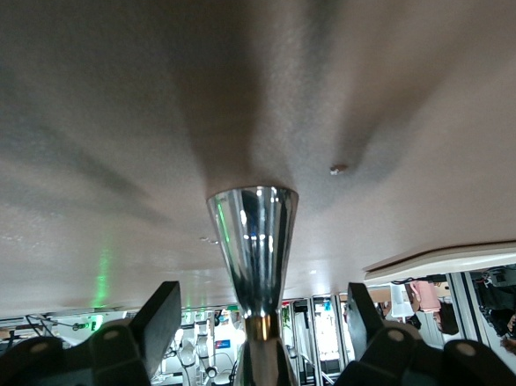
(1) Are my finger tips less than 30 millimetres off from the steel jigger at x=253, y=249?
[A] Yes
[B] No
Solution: [B]
